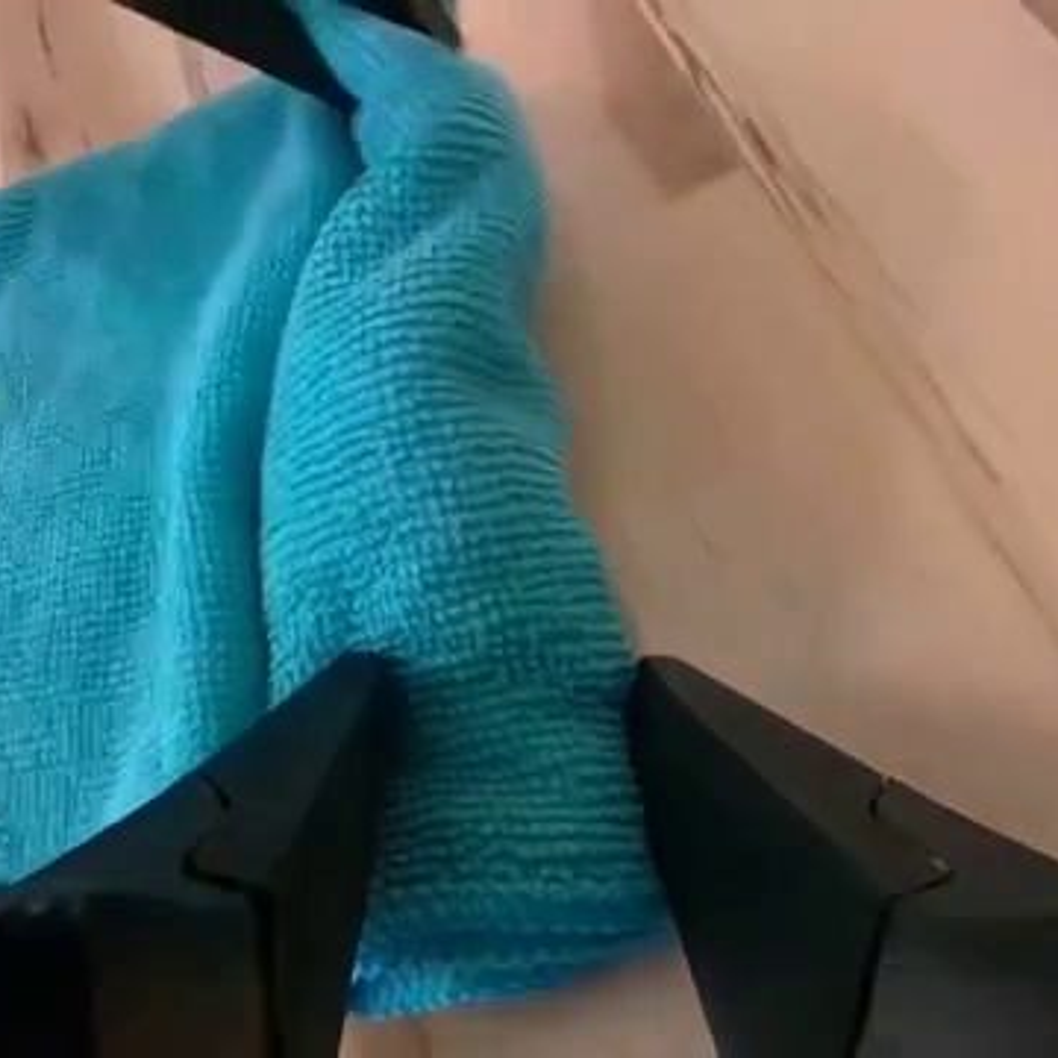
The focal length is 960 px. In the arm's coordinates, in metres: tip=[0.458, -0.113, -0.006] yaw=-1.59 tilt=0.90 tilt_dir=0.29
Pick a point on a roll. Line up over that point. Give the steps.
Roll: pixel (504, 824)
Where the gripper would land: (528, 702)
Offset right in the picture ≈ -0.002 m
Offset up in the picture ≈ -0.014 m
Picture right, in the arm's axes = (cos(yaw), sin(yaw)) = (cos(-1.59), sin(-1.59)) = (-0.019, -1.000)
Picture up, in the arm's axes = (-sin(yaw), cos(yaw)) = (1.000, -0.019)
Move = offset right * picture right + offset up * picture up = -0.002 * (-0.019, -1.000) + (-0.014) * (1.000, -0.019) = (-0.014, 0.002) m
Goal = tip + move = (0.458, -0.113) + (-0.014, 0.002) = (0.444, -0.111) m
Length of the move = sqrt((-0.014)^2 + 0.002^2) = 0.014 m
Already lined up (within 0.02 m)? 0.014 < 0.02, so yes
